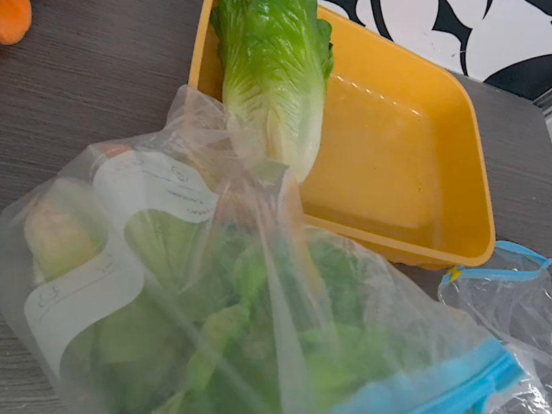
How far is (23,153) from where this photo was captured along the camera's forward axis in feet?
1.212

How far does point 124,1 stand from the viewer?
1.534 ft

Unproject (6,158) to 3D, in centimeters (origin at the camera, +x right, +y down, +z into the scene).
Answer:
(-20.9, -3.5, 36.2)

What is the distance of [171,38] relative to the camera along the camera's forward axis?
478 mm

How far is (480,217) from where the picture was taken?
0.484m

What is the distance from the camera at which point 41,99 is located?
0.393 metres

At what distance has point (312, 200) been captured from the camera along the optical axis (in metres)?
0.475

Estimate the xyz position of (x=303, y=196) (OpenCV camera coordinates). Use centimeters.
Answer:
(3.0, -1.1, 47.2)

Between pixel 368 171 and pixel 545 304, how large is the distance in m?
0.288

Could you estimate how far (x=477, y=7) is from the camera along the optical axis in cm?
63.7

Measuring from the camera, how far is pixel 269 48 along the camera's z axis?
387mm

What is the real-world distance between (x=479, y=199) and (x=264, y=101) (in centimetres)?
27.2

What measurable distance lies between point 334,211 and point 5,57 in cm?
32.9

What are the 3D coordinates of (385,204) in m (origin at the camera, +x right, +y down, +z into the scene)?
(0.128, -0.003, 0.517)

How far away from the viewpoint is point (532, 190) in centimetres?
68.4

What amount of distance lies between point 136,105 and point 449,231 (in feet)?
1.189
